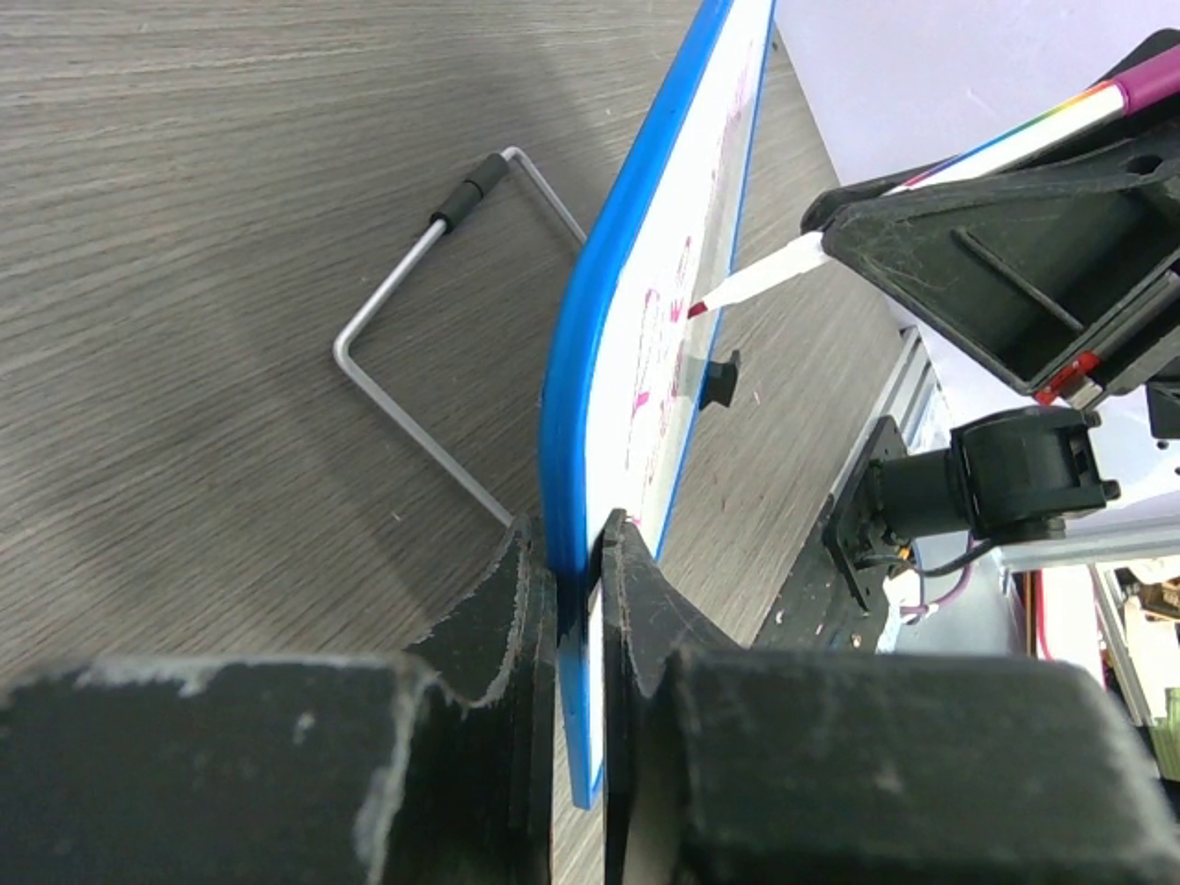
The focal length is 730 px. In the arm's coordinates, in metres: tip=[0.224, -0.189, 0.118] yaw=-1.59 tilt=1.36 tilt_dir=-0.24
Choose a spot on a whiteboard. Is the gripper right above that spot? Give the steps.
Whiteboard: pixel (600, 471)
Where the gripper would land: (318, 601)
Error right in the image: about -0.020 m, ignoring height (the point only appears right of the landing spot because of the viewpoint)
Error up in the image: about 0.003 m
Image right, in the arm's axes = (cos(yaw), sin(yaw)) = (cos(-1.59), sin(-1.59)) = (-0.019, -1.000)
Image up, in the arm's axes = (-sin(yaw), cos(yaw)) = (1.000, -0.019)
Move = error right * image right + error up * image up = -0.020 * (-0.019, -1.000) + 0.003 * (1.000, -0.019) = (0.003, 0.020) m
Target = tip + move = (0.224, -0.189) + (0.003, 0.020) = (0.227, -0.169) m
Length of the move = sqrt(0.003^2 + 0.020^2) = 0.02022 m
Lined up (within 0.02 m)? 0.02022 >= 0.02, so no
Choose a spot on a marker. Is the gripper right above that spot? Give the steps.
Marker: pixel (1132, 91)
Where the gripper would land: (318, 601)
Error right in the image: about 0.107 m
Error up in the image: about 0.125 m
Image right, in the arm's axes = (cos(yaw), sin(yaw)) = (cos(-1.59), sin(-1.59)) = (-0.019, -1.000)
Image up, in the arm's axes = (-sin(yaw), cos(yaw)) = (1.000, -0.019)
Move = error right * image right + error up * image up = 0.107 * (-0.019, -1.000) + 0.125 * (1.000, -0.019) = (0.123, -0.109) m
Target = tip + move = (0.224, -0.189) + (0.123, -0.109) = (0.347, -0.298) m
Length of the move = sqrt(0.123^2 + (-0.109)^2) = 0.164 m
Lined up (within 0.02 m)? 0.164 >= 0.02, so no
